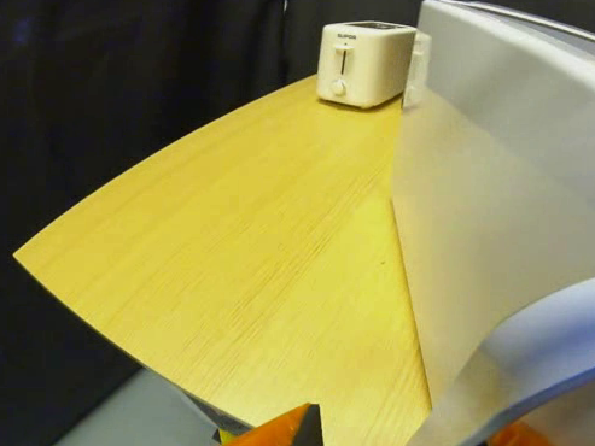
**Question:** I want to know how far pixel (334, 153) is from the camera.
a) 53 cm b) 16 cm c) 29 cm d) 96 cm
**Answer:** a

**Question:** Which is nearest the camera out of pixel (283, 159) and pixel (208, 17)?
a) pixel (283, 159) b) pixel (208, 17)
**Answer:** a

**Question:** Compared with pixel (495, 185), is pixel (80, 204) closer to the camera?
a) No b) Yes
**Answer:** a

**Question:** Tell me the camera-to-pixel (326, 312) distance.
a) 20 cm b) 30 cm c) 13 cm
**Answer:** b

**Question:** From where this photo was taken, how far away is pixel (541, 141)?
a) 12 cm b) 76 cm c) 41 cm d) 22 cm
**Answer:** a

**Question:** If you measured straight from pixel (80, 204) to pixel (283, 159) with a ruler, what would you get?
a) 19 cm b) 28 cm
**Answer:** b

